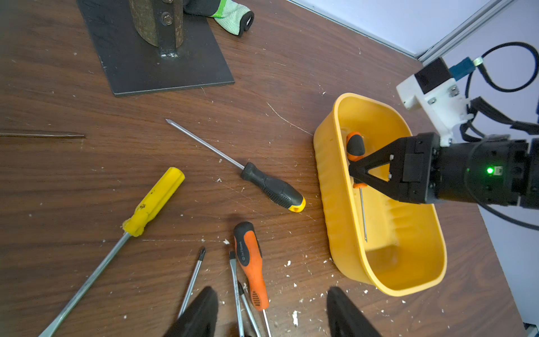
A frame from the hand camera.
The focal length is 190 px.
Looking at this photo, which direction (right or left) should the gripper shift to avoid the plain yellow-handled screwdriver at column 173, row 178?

right

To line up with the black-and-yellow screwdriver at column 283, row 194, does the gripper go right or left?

right

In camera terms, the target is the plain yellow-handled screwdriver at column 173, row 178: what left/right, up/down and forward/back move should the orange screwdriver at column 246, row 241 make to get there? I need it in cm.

7.2 cm to the left / 6.1 cm up / 0.7 cm back

